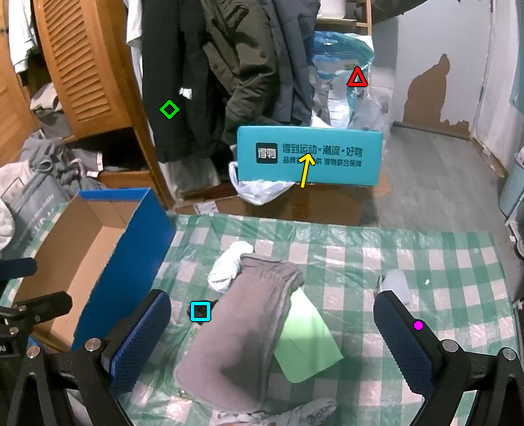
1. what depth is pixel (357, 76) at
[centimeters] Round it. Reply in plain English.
The distance between the lens and pixel (357, 76) is 45 cm.
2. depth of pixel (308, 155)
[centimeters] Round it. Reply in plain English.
Pixel (308, 155) appears at a camera distance of 55 cm.
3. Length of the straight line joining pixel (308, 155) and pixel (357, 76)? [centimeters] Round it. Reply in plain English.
Taking depth into account, pixel (308, 155) and pixel (357, 76) are 22 cm apart.
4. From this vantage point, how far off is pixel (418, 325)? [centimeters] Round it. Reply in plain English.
In camera coordinates, pixel (418, 325) has a depth of 7 cm.
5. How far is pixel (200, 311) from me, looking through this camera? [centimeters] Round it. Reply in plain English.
Relative to the camera, pixel (200, 311) sits at a depth of 30 cm.
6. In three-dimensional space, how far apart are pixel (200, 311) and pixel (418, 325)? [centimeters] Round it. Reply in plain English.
The real-world distance between pixel (200, 311) and pixel (418, 325) is approximately 28 cm.
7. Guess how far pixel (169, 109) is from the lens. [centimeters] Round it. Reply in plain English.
The camera's distance to pixel (169, 109) comes out to 60 cm.
